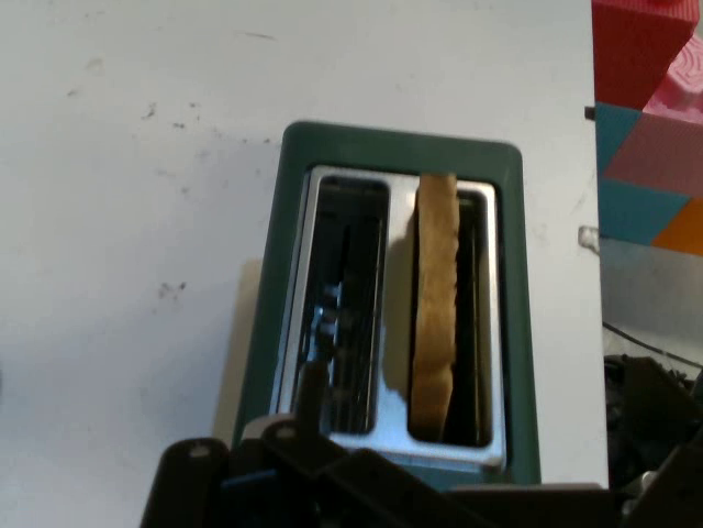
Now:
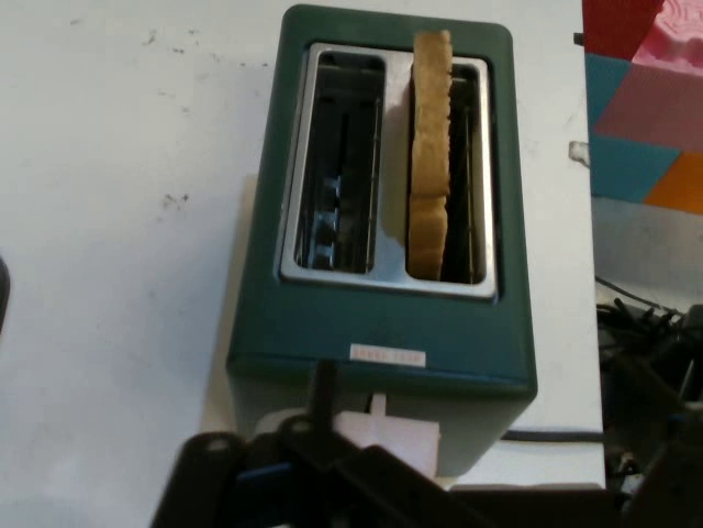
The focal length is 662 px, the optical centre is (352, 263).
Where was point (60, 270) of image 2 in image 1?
[51, 369]
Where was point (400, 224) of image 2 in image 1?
[402, 380]
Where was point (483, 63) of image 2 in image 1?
[491, 188]
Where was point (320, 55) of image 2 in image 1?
[321, 179]
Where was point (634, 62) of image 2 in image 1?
[645, 111]
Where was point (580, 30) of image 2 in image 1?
[592, 102]
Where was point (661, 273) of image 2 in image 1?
[669, 319]
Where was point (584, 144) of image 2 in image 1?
[595, 229]
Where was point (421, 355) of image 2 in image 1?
out of view
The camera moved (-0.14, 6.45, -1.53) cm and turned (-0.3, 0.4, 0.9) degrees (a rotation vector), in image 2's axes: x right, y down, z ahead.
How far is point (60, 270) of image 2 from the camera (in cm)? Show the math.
Match in image 1: (51, 369)
Lens distortion: small
With the camera's turn undone = (51, 369) rotated by (0.3, -0.4, -0.9) degrees = (47, 371)
Disparity in y = 371 − 270 = 101 px
Pixels from centre = 371 − 263 = 108 px
Depth = (focal length × move down − pixels from centre × move ahead) ÷ disparity = (662 × 6.45 − 108 × (-1.53)) ÷ 101 = (4269.9 − (-165.24)) ÷ 101 = 4435.14 ÷ 101 = 43.9 cm
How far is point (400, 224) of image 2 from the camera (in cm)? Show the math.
Match in image 1: (402, 380)
Lens distortion: small
With the camera's turn undone = (402, 380) rotated by (0.3, -0.4, -0.9) degrees = (399, 376)
Disparity in y = 376 − 224 = 152 px
Pixels from centre = 376 − 263 = 113 px
Depth = (focal length × move down − pixels from centre × move ahead) ÷ disparity = (662 × 6.45 − 113 × (-1.53)) ÷ 152 = (4269.9 − (-172.89)) ÷ 152 = 4442.79 ÷ 152 = 29.2 cm
